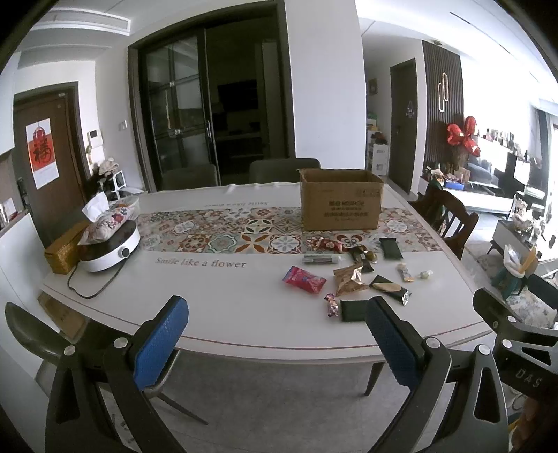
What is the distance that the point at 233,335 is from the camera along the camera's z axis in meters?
0.344

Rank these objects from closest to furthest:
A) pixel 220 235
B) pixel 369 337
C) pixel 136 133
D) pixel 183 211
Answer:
1. pixel 369 337
2. pixel 220 235
3. pixel 183 211
4. pixel 136 133

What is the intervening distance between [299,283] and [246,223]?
33.3cm

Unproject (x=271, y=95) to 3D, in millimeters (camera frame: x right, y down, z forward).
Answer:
(-45, -1208, 1541)

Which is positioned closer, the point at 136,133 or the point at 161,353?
the point at 161,353

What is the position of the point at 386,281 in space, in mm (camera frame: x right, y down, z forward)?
(235, 94, 411)

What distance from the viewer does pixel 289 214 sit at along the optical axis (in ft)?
2.389

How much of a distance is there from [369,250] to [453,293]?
253 millimetres

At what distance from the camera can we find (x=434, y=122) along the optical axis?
6.109 ft

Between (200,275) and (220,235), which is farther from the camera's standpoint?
(220,235)

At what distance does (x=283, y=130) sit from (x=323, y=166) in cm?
45.9

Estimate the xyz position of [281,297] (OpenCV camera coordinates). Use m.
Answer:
(0.010, 0.120, 0.418)

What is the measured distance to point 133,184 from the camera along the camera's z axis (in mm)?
1901

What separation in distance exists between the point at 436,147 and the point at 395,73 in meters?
1.568

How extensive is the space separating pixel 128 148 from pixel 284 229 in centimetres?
207.0

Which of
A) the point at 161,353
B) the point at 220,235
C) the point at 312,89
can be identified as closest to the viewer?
the point at 161,353

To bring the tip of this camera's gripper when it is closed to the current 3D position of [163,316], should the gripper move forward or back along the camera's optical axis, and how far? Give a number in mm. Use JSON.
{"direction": "back", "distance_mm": 43}

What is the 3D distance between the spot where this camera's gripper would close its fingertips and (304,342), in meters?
0.244

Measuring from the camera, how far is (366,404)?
2.265 feet

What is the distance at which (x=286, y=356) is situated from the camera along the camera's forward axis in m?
0.304

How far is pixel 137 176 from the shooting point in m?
1.851

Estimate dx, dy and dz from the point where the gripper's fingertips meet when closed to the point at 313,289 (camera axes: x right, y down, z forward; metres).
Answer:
(0.074, 0.069, 0.281)

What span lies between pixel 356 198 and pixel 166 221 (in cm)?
68.9

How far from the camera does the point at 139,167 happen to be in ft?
5.923

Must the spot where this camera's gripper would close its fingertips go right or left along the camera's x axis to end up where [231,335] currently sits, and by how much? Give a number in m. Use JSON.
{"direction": "left", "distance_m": 0.080}

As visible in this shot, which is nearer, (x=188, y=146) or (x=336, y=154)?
(x=336, y=154)

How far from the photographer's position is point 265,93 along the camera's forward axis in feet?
5.108
